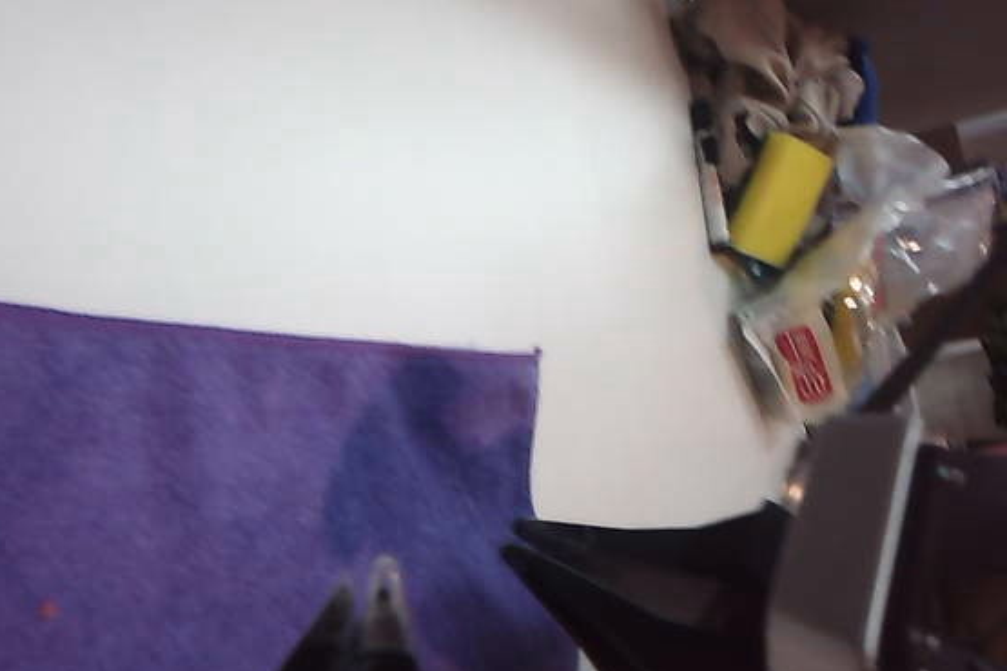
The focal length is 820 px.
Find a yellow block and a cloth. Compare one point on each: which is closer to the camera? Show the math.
Yellow block: at (791, 175), depth ≈ 67.9 cm
Cloth: at (106, 514), depth ≈ 21.2 cm
Compare the depths: 21.2 < 67.9
Answer: cloth
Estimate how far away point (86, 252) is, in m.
0.23
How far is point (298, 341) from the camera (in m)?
0.28
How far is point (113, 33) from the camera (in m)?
0.25
